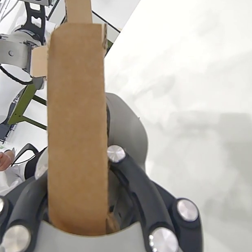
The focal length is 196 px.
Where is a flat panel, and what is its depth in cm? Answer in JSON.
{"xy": [76, 128], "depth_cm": 7.4}
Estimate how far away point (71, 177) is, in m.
0.073
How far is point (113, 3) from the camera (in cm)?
275.6
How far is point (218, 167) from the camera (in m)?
0.219
